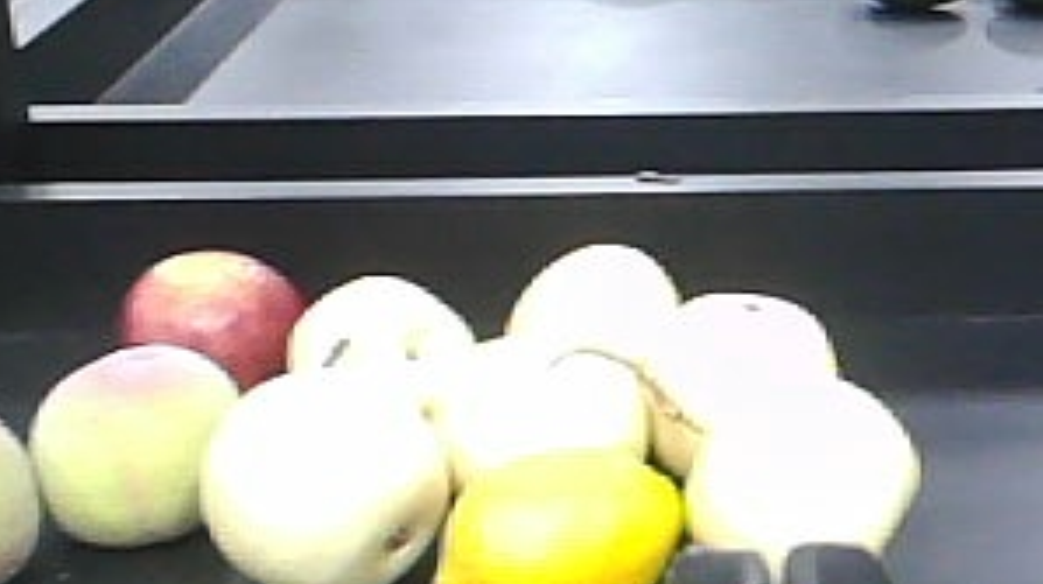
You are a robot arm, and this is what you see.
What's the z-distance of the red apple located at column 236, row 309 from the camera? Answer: 0.735 meters.
